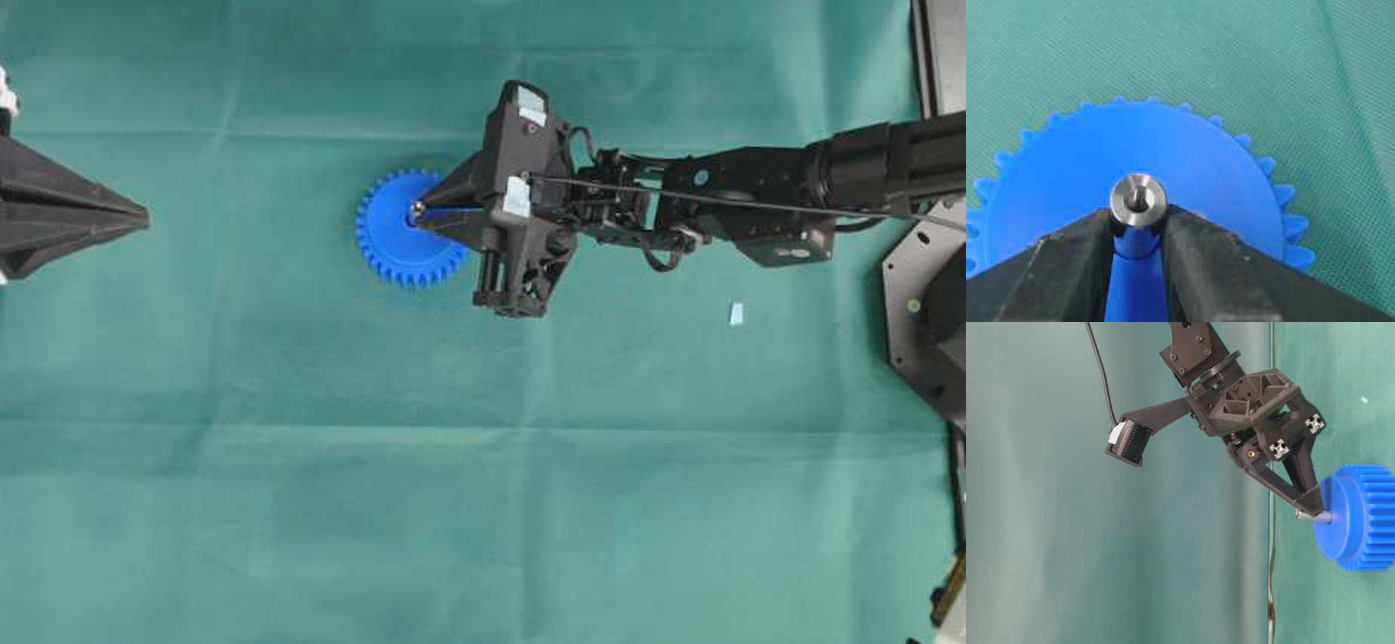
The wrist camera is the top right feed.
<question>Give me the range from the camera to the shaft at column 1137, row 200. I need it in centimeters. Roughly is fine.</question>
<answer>The depth is 16 cm.</answer>
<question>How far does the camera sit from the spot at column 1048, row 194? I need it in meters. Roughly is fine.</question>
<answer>It's 0.17 m away.</answer>
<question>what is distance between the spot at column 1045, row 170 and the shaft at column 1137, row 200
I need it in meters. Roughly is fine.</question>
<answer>My estimate is 0.03 m.</answer>
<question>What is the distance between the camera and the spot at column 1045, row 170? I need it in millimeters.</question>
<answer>The spot at column 1045, row 170 sits about 171 mm away.</answer>
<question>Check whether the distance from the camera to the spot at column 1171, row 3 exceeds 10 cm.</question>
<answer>Yes</answer>
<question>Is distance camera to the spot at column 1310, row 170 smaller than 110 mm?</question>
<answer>No</answer>
